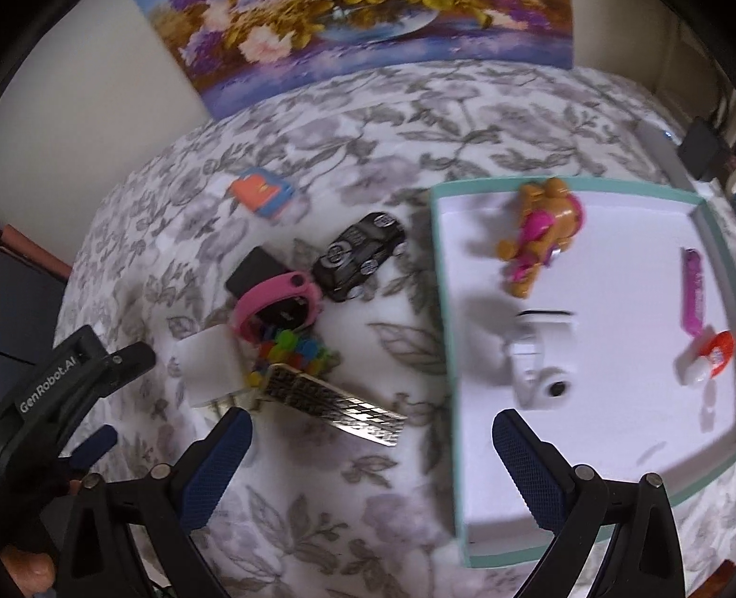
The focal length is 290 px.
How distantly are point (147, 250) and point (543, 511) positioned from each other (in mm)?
422

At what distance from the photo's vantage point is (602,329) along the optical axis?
0.143m

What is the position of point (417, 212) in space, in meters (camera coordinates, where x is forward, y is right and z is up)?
(0.211, 0.037, 0.066)

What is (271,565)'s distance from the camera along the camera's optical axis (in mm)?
138

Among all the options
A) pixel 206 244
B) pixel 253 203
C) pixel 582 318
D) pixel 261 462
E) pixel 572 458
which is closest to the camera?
pixel 572 458

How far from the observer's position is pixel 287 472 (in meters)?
0.166

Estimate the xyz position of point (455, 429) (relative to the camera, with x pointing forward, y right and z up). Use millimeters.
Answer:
(127, 43, -63)

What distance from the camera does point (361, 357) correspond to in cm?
18.3

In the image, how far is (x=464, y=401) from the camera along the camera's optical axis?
15.4 centimetres

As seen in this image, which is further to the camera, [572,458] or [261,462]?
[261,462]

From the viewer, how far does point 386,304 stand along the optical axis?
192 millimetres

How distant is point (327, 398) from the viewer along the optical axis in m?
0.145

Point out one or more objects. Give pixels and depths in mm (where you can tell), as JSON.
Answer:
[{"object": "painting", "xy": [364, 34]}, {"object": "orange toy", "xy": [544, 232], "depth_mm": 139}, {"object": "tray", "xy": [447, 322], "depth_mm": 148}, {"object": "orange card", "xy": [260, 190], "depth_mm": 244}]

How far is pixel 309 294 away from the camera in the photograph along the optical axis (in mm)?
172

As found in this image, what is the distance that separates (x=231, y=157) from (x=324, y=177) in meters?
0.176

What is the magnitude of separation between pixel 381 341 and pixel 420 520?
0.118m

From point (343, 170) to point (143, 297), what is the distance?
0.275 meters

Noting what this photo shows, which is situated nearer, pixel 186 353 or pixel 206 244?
pixel 186 353
